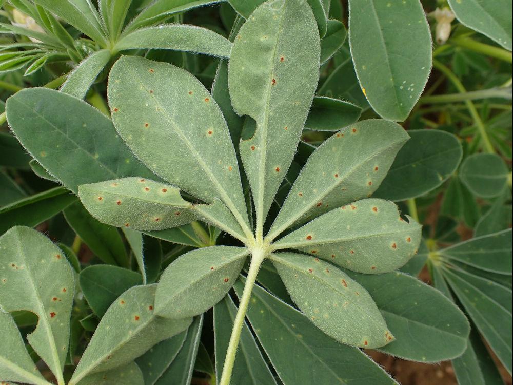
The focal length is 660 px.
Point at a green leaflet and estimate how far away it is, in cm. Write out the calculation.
Pixel: (176, 130)
Edge pixels: (117, 61), (248, 232)
Size in the image = sqrt((248 - 117)**2 + (232 - 61)**2) = 215 px
Actual size ~ 5.0 cm
Distance from the camera = focal length * actual size / size in the image = 660 * 5.0 / 215 = 15.3 cm
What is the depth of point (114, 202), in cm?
15.1
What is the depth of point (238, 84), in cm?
15.3
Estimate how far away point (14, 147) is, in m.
0.197
